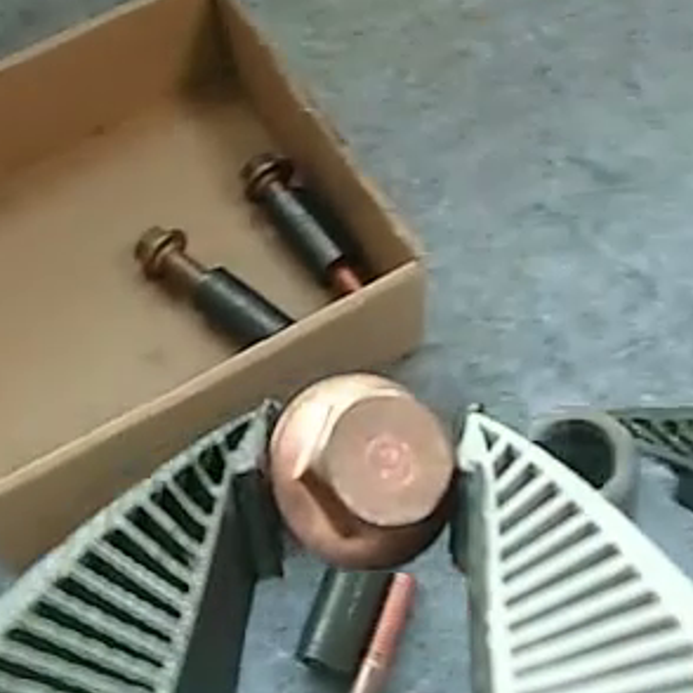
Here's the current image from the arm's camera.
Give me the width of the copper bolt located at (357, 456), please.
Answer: Roughly 2.1 centimeters.
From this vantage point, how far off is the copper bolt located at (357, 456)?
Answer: Roughly 11.7 centimeters.
